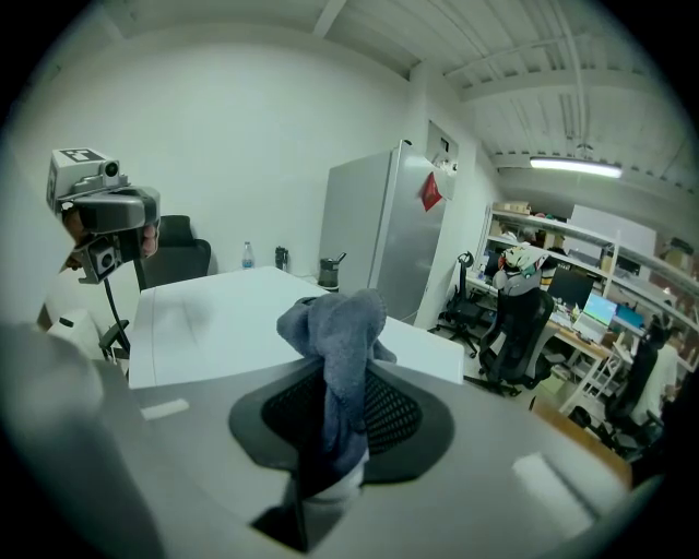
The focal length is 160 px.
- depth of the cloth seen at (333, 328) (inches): 3.7
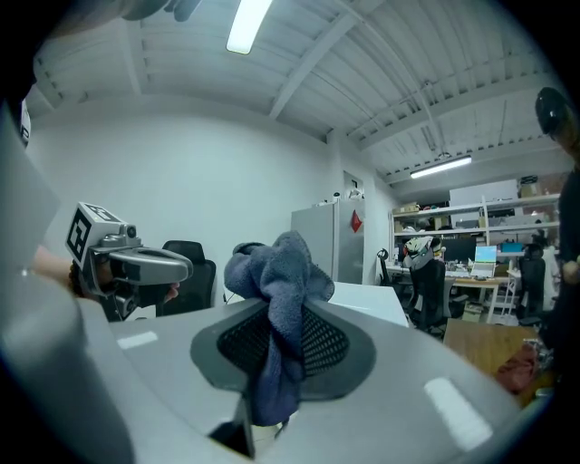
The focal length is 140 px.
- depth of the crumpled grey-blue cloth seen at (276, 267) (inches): 3.6
